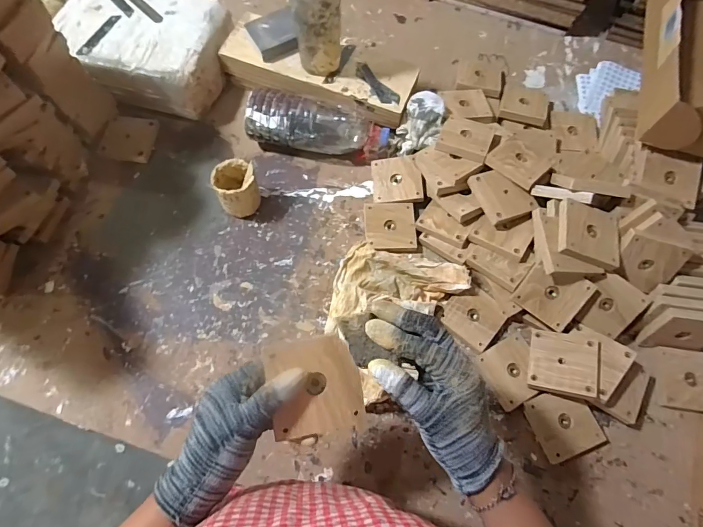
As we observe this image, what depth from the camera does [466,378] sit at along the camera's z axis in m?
0.324

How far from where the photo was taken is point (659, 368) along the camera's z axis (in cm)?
59.3

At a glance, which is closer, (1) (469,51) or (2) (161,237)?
(2) (161,237)

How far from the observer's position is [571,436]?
0.542m

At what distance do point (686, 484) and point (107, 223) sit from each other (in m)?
0.919

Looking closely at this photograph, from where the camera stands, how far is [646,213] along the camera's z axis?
0.557 meters

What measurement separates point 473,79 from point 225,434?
740 mm

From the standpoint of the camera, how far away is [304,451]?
52.0cm

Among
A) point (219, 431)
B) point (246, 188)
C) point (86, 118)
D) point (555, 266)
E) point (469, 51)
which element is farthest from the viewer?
point (469, 51)

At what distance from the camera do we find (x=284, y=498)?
31.4 centimetres

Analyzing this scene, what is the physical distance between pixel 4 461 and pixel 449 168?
59.47 inches

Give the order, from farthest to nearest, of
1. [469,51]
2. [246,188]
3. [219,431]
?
[469,51] > [246,188] > [219,431]

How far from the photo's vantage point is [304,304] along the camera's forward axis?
60.5 cm

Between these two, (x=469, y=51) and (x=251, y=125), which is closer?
(x=251, y=125)

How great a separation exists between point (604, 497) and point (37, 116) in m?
0.935

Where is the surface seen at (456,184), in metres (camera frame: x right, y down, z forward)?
(0.163, -0.122, 0.623)

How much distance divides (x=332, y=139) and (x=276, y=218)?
0.531ft

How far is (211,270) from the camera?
623 mm

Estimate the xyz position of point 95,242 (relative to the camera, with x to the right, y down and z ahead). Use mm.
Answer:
(-399, -32, 628)

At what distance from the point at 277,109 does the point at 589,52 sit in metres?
0.654

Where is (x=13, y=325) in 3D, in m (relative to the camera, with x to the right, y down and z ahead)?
(-0.473, 0.087, 0.563)

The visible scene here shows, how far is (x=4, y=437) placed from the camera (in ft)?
3.979

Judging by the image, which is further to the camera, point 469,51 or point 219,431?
point 469,51
